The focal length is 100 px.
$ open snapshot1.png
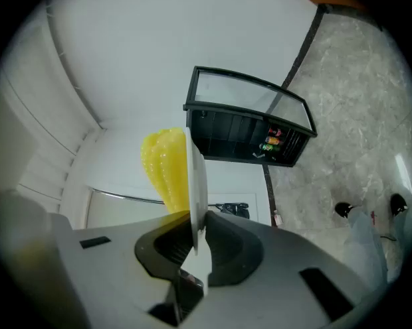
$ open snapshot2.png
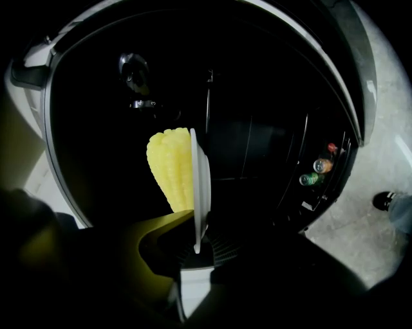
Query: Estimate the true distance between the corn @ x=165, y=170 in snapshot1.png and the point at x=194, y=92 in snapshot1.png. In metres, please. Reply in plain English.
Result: The straight-line distance between the corn @ x=165, y=170 in snapshot1.png and the point at x=194, y=92 in snapshot1.png is 0.594 m.
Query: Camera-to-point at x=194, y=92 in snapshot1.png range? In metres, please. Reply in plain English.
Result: The range from the camera to the point at x=194, y=92 in snapshot1.png is 0.513 m.
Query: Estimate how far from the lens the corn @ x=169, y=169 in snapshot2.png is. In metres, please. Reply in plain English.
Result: The corn @ x=169, y=169 in snapshot2.png is at a depth of 0.099 m.
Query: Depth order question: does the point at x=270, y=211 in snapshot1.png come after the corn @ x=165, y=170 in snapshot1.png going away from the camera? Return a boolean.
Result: True
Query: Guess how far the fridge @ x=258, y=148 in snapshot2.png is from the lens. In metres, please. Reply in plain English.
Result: Seen from the camera, the fridge @ x=258, y=148 in snapshot2.png lies at a depth of 0.387 m.
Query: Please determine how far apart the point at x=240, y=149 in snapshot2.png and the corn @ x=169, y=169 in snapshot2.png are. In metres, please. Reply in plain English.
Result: Going straight from the point at x=240, y=149 in snapshot2.png to the corn @ x=169, y=169 in snapshot2.png covers 0.341 m.
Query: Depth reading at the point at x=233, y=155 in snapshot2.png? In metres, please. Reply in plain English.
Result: The distance between the lens and the point at x=233, y=155 in snapshot2.png is 0.387 m.
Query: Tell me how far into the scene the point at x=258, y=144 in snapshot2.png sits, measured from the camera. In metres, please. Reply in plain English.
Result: The z-distance from the camera to the point at x=258, y=144 in snapshot2.png is 0.381 m.
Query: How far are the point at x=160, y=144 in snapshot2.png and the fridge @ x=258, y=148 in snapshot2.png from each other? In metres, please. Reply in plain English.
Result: The vector from the point at x=160, y=144 in snapshot2.png to the fridge @ x=258, y=148 in snapshot2.png has a length of 0.399 m.
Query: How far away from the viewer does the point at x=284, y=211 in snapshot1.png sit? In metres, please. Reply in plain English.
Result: The point at x=284, y=211 in snapshot1.png sits 0.908 m from the camera.
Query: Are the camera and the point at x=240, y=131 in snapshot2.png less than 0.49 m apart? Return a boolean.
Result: True
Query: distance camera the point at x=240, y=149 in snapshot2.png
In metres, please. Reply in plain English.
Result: The point at x=240, y=149 in snapshot2.png lies at roughly 0.380 m from the camera.
